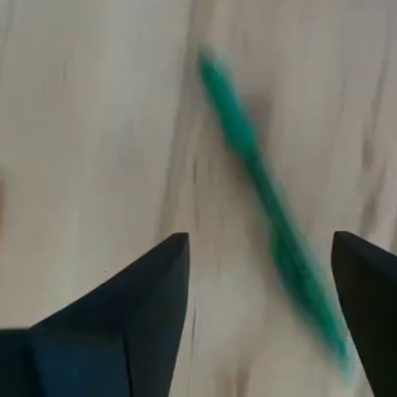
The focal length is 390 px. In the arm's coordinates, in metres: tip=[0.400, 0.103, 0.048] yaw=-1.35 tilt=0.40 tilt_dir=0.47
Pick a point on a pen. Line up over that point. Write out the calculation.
Pen: at (290, 254)
Where the gripper would land: (268, 229)
Error right in the image ≈ 0.009 m
Error up in the image ≈ -0.009 m
Image right, in the arm's axes = (cos(yaw), sin(yaw)) = (cos(-1.35), sin(-1.35)) = (0.219, -0.976)
Image up, in the arm's axes = (-sin(yaw), cos(yaw)) = (0.976, 0.219)
Move = error right * image right + error up * image up = 0.009 * (0.219, -0.976) + (-0.009) * (0.976, 0.219) = (-0.007, -0.011) m
Target = tip + move = (0.400, 0.103) + (-0.007, -0.011) = (0.393, 0.092) m
Distance to move = sqrt((-0.007)^2 + (-0.011)^2) = 0.013 m
Lined up to begin with (within 0.02 m)? 0.013 < 0.02, so yes
